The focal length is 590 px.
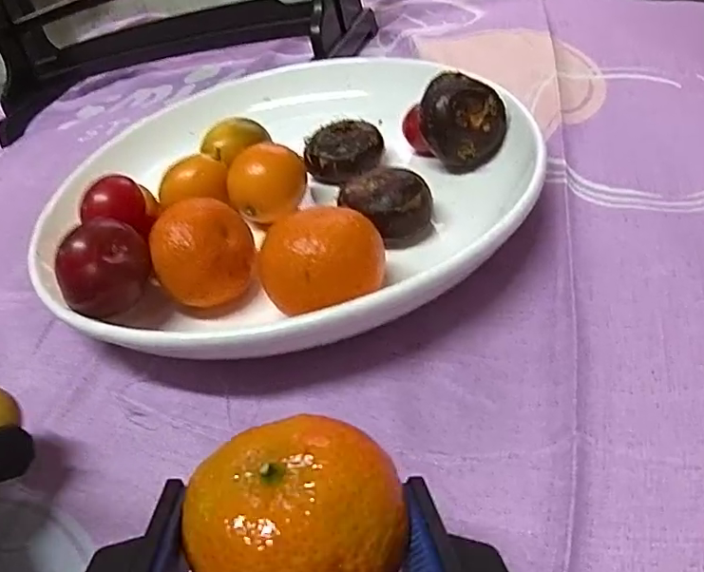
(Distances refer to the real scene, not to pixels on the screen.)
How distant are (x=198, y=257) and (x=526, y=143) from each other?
0.511 feet

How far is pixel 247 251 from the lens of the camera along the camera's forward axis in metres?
0.23

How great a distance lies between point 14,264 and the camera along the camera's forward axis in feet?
1.01

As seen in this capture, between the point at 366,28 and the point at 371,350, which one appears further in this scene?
the point at 366,28

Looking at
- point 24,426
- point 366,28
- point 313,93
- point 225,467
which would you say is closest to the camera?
point 225,467

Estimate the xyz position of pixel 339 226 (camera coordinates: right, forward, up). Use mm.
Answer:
(-4, 201, 21)

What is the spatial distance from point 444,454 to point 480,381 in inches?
1.22

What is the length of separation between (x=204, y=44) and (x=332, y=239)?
0.35 m

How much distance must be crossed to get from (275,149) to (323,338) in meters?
0.11

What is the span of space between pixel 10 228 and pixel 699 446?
39.4cm

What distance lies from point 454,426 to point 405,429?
1.6 cm

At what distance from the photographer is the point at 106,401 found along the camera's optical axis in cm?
21.6

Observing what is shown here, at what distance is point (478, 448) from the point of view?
0.17m

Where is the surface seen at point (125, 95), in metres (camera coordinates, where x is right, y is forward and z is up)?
(-0.201, 0.485, 0.178)

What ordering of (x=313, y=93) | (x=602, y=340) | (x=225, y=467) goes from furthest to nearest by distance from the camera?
(x=313, y=93) → (x=602, y=340) → (x=225, y=467)

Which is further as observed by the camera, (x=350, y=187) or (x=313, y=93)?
(x=313, y=93)

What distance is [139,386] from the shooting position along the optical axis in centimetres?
22.0

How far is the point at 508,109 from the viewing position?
28.3 cm

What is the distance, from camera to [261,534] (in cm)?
9.1

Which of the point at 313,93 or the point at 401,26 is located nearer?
the point at 313,93

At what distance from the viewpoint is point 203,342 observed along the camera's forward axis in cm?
18.2

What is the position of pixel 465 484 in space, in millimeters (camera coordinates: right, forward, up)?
(35, 166, -59)

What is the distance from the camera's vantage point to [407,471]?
0.569 ft
